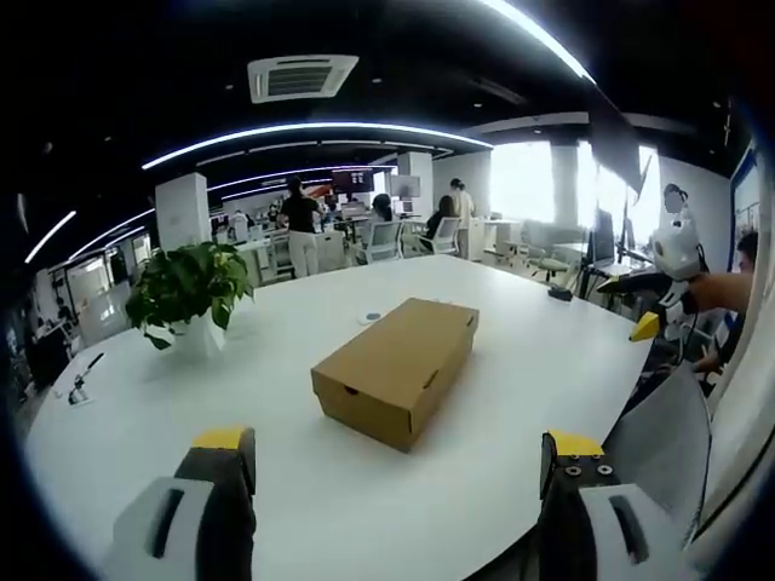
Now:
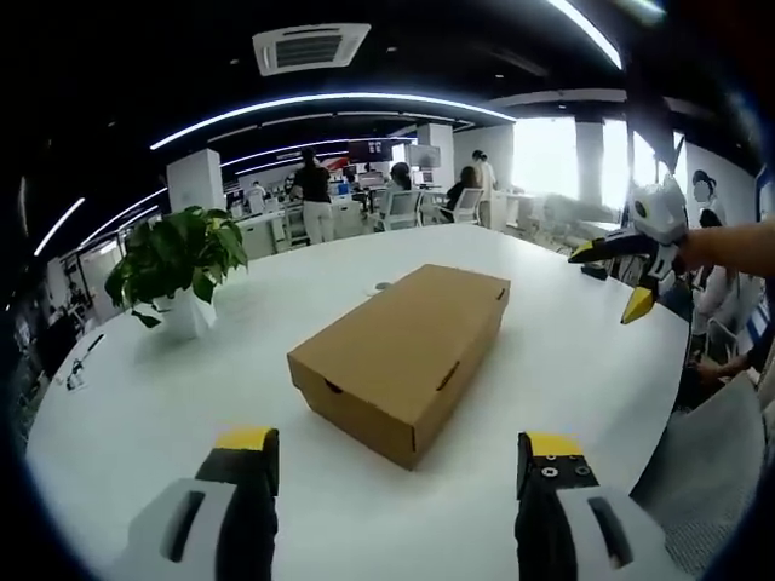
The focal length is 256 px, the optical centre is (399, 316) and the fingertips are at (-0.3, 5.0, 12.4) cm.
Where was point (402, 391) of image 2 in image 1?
[400, 389]
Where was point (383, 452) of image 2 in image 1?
[383, 439]
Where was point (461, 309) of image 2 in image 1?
[441, 334]
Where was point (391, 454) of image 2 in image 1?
[390, 440]
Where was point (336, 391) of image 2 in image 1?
[352, 393]
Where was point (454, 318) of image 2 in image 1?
[435, 341]
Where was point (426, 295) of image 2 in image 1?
[413, 324]
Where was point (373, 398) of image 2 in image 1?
[380, 395]
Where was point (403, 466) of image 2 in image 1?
[400, 450]
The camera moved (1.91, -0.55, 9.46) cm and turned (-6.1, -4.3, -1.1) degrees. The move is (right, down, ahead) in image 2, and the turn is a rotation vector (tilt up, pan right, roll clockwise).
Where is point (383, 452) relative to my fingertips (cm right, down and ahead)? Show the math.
In image 1: (383, 439)
Lens distortion: small
With the camera's turn undone = (383, 439) rotated by (6.1, 4.3, 1.1) degrees = (401, 407)
Shift in y = 407 - 452 = -45 px
Pixels from centre = 407 - 316 = 91 px
Depth = (focal length · move down - pixels from centre · move ahead) / shift = (256 · (-0.55) - 91 · 9.46) / (-45) = (-140.8 - 860.86) / (-45) = -1001.66 / (-45) = 22.3 cm
Right of the camera ≈ -1.6 cm
Down from the camera ≈ 13.2 cm
From the fingertips = (right, down, depth) - fingertips = (-1.6, 13.2, 22.3) - (-0.3, 5.0, 12.4) = (-1.3, 8.2, 9.9) cm
Between the fingers? no
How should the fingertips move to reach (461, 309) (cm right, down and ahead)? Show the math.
In image 1: (441, 334)
Lens distortion: small
With the camera's turn undone = (441, 334) rotated by (6.1, 4.3, 1.1) degrees = (461, 308)
Shift in y = 308 - 309 = -1 px, too small to triangulate
Depth by eye ≈ 30.9 cm
Right of the camera ≈ 7.7 cm
Down from the camera ≈ -0.9 cm
From the fingertips = (right, down, depth) - fingertips = (7.7, -0.9, 30.9) - (-0.3, 5.0, 12.4) = (8.0, -5.9, 18.5) cm
Between the fingers? no
